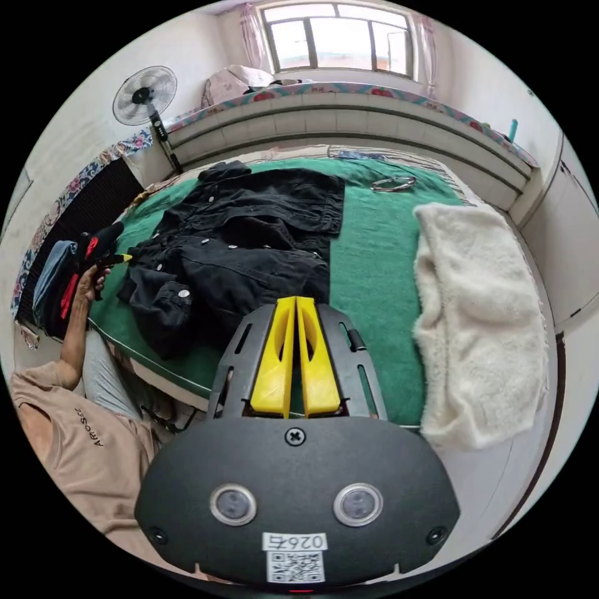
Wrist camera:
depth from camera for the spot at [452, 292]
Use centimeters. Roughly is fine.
22 centimeters.

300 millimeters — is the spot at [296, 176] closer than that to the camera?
No.

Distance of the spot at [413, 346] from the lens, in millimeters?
238 millimeters.

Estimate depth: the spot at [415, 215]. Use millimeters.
308 millimeters.

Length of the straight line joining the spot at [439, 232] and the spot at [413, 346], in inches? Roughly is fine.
9 inches.

